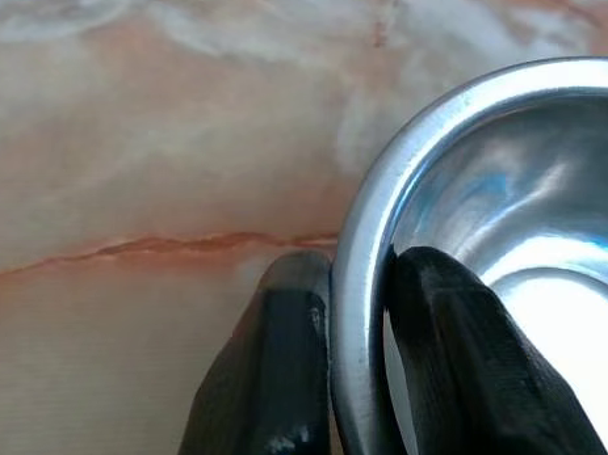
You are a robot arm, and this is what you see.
Q1. Let me check the distance from the spot at pixel column 487, row 251 to the spot at pixel column 154, row 249. Use cm.
A1. 8.6 centimetres

Q2. Say which is nearer to the lens: the spot at pixel column 374, row 206 or the spot at pixel column 487, row 251.
A2. the spot at pixel column 374, row 206

Q3. How far back from the lens is the spot at pixel column 38, row 29, in cm?
A3. 18.8 centimetres

Q4. How far off is the spot at pixel column 43, row 148 from whoever took this picture, in cm?
A4. 15.8 centimetres

